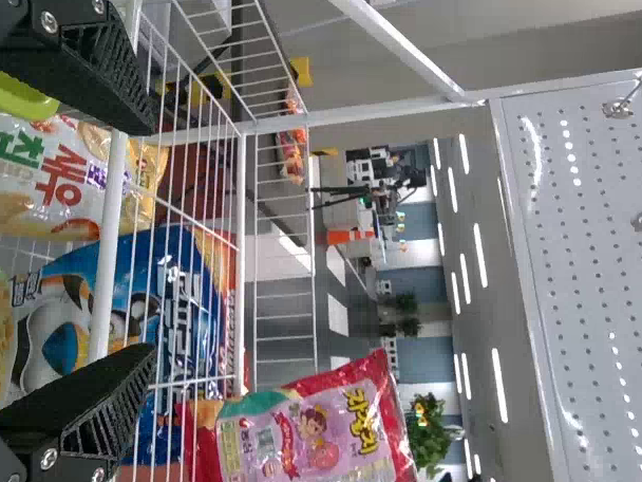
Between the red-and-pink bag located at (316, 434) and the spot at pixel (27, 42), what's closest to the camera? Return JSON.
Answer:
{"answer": "spot at pixel (27, 42)"}
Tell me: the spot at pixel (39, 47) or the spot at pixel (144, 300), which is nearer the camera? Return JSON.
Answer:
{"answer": "spot at pixel (39, 47)"}
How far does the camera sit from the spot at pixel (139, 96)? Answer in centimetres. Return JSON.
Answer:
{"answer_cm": 14.4}
